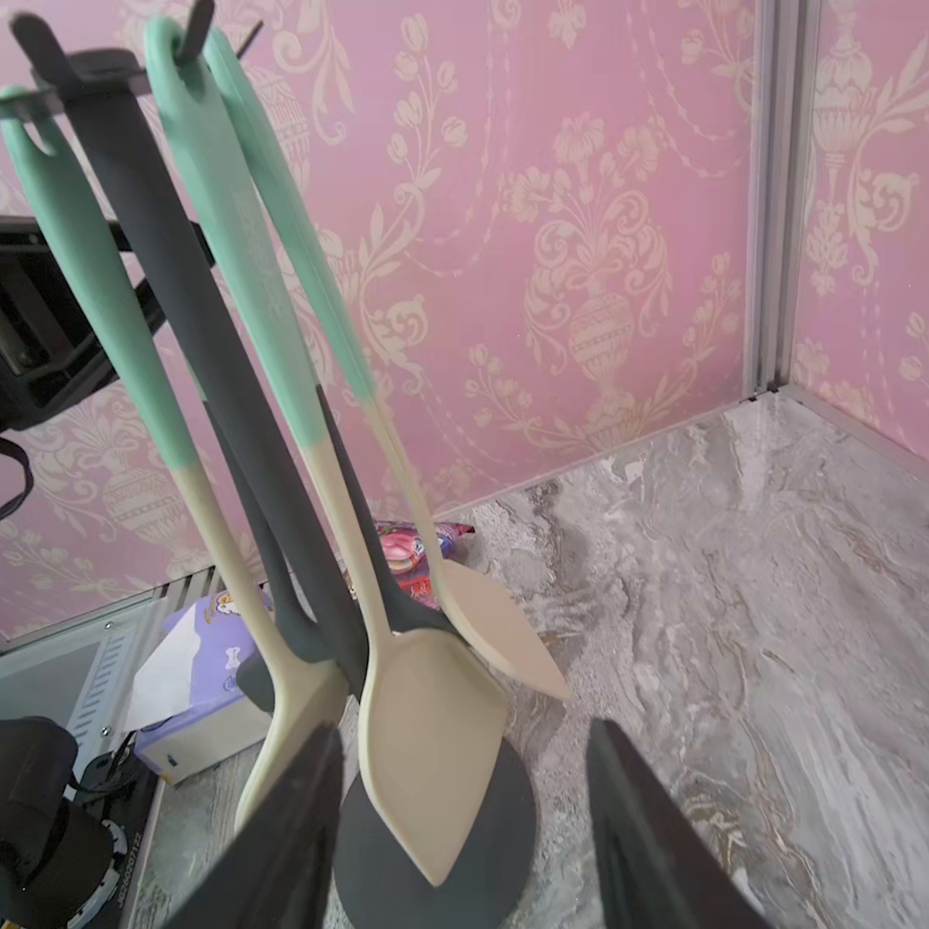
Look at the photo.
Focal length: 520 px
From the fingertips, how far forward (along the gripper axis) is the hanging cream heads at (432,766)?
a) 35 mm
b) 59 mm
c) 167 mm
d) 100 mm
d)

To aim at the hanging cream heads at (432,766), where should the TCP go, across and up or down?
a) left 15 mm, then up 149 mm
b) left 15 mm, then down 149 mm
b)

